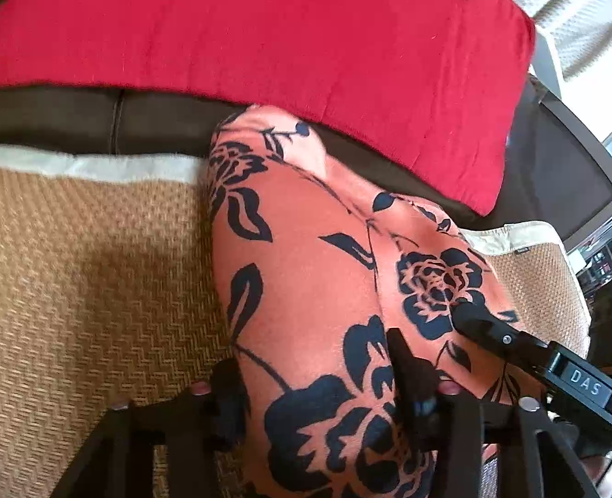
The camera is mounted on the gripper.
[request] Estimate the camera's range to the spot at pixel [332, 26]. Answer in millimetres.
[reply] 232 mm
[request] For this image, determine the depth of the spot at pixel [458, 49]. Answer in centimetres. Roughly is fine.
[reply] 30 cm
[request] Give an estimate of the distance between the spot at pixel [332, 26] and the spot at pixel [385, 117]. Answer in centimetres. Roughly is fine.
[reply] 13 cm
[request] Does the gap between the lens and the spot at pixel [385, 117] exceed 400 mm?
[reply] No
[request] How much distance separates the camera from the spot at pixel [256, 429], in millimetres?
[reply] 70 mm
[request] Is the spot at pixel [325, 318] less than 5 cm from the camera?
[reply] No
